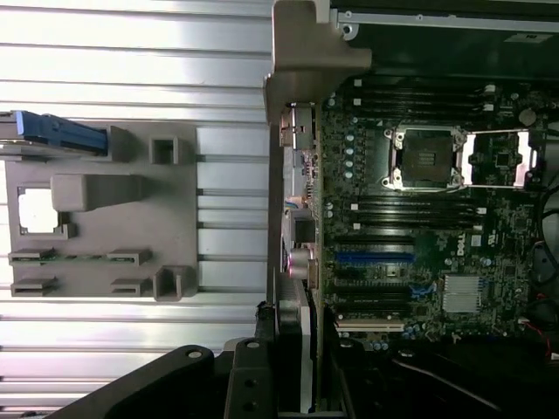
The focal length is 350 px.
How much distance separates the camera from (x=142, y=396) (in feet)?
0.266

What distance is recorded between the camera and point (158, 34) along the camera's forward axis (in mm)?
388

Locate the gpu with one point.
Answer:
[302, 219]

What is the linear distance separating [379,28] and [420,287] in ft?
0.964

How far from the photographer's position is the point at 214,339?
0.429 m

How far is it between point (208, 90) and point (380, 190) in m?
0.230

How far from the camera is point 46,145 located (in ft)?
0.889

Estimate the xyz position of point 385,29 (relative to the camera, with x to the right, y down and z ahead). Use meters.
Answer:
(0.077, -0.133, 0.245)

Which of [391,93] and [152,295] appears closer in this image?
[391,93]

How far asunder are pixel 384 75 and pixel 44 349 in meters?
0.524

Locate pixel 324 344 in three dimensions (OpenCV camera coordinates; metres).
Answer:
(0.015, 0.044, 0.116)

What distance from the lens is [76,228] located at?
1.323 ft

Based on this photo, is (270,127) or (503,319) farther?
(503,319)

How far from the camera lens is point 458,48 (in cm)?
28.6

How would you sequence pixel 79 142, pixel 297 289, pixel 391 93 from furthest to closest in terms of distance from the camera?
1. pixel 391 93
2. pixel 79 142
3. pixel 297 289

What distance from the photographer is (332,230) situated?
1.311 ft

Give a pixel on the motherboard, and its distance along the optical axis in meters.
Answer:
(419,228), 0.402 meters

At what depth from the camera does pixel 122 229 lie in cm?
40.6

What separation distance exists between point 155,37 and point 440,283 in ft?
1.443
